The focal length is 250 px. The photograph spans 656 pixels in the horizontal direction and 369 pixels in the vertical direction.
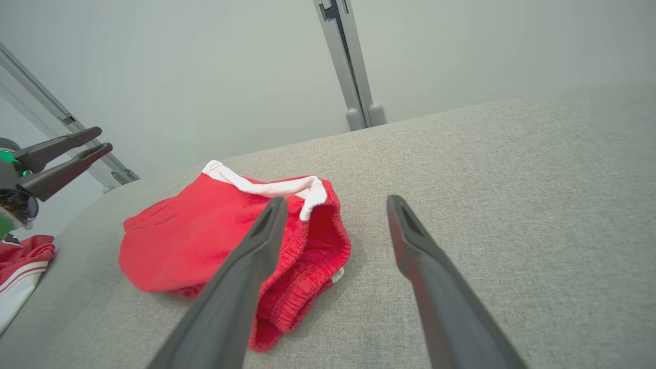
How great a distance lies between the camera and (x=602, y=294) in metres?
0.149

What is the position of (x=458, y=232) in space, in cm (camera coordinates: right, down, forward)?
(10.8, 4.0, 20.8)

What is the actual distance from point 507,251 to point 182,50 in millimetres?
837

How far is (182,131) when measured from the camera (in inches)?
34.24

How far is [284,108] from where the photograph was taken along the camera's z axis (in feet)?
2.491

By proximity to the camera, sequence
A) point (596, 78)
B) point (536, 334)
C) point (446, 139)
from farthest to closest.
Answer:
point (596, 78) > point (446, 139) > point (536, 334)

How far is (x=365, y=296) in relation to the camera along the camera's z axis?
19.4 centimetres

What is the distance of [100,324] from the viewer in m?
0.265

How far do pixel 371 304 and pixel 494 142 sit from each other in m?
0.218

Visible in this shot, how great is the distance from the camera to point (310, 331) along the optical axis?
0.620 feet

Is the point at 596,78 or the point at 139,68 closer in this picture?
the point at 596,78

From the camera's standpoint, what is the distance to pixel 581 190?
0.657ft

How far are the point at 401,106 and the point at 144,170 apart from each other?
1.031 metres

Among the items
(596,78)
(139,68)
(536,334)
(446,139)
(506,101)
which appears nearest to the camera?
(536,334)

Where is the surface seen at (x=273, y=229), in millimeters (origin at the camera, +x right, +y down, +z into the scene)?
(-19, 16, 91)

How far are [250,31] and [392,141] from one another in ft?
1.700

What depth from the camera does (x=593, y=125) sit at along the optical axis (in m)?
0.247

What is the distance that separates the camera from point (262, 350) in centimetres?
18.0

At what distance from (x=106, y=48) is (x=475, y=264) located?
39.88 inches

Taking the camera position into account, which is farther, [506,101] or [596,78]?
[596,78]

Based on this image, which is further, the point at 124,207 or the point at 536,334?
the point at 124,207

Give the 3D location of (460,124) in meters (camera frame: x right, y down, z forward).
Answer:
(0.168, -0.075, 0.317)

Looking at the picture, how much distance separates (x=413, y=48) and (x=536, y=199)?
51.4cm
